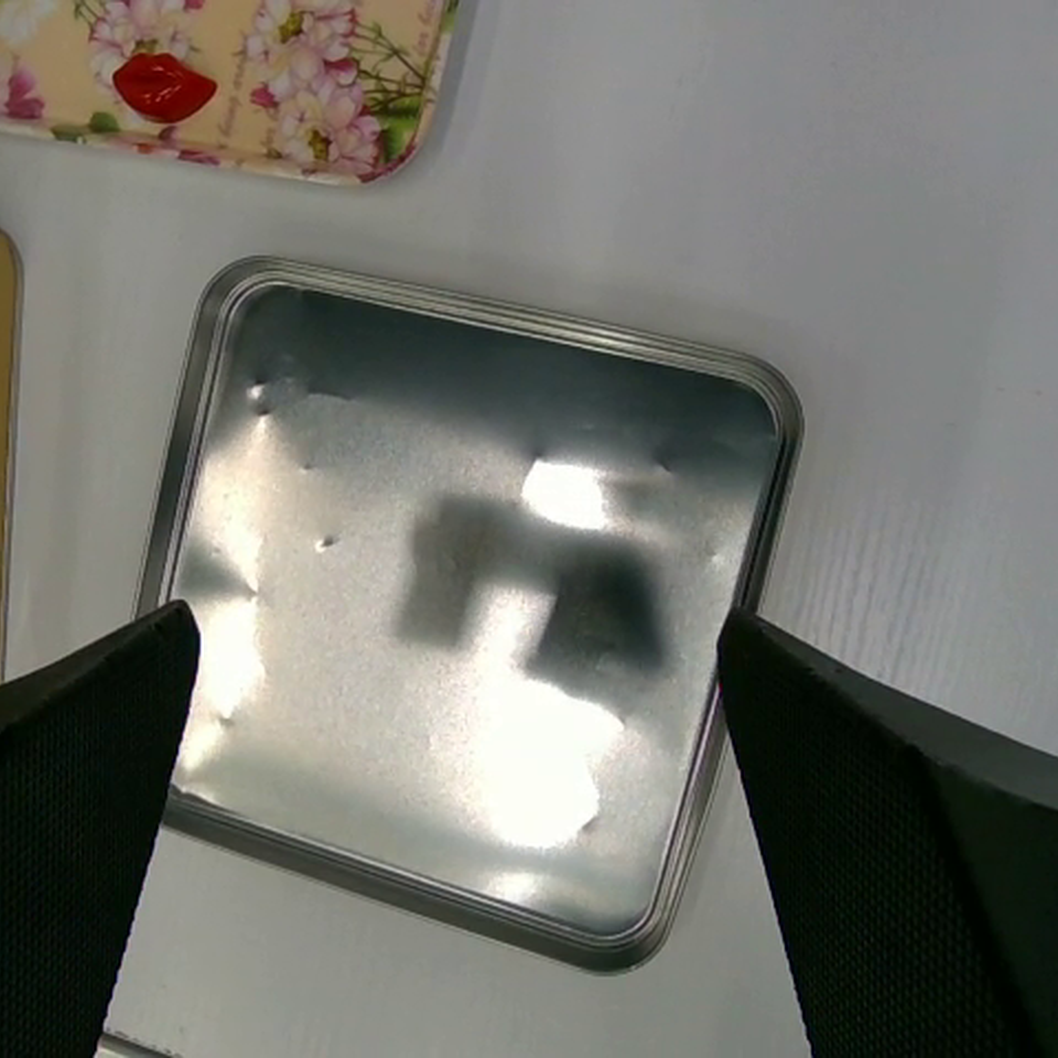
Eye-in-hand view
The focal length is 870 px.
A tight bounding box around the grey lid must grow to also include the red lip-shaped sweet. Which side edge has to be pushed outward, the right or left one?
left
If this picture were rotated 180 degrees, would the grey lid end up to the right or left of the red lip-shaped sweet?
left
If this photo were rotated 180 degrees, which would then sit nearer the bottom edge, the red lip-shaped sweet or the grey lid?
the red lip-shaped sweet
